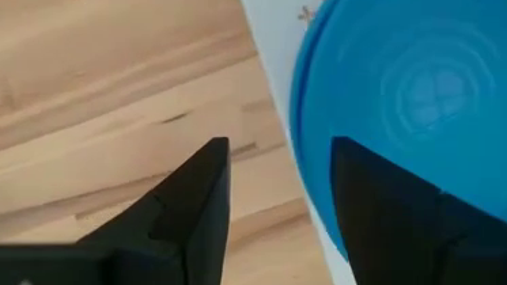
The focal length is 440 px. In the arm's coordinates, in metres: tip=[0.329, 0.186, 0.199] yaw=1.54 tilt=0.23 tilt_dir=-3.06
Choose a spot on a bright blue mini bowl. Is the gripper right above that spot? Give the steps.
Bright blue mini bowl: at (485, 64)
Spot straight below the gripper: (272, 108)
Error right in the image ≈ 0.079 m
Error up in the image ≈ 0.019 m
Image right, in the arm's axes = (cos(yaw), sin(yaw)) = (cos(1.54), sin(1.54)) = (0.031, 1.000)
Image up, in the arm's axes = (-sin(yaw), cos(yaw)) = (-1.000, 0.031)
Move = error right * image right + error up * image up = 0.079 * (0.031, 1.000) + 0.019 * (-1.000, 0.031) = (-0.017, 0.080) m
Target = tip + move = (0.329, 0.186) + (-0.017, 0.080) = (0.312, 0.266) m
Length of the move = sqrt((-0.017)^2 + 0.080^2) = 0.082 m
Lined up (within 0.02 m)? 0.082 >= 0.02, so no
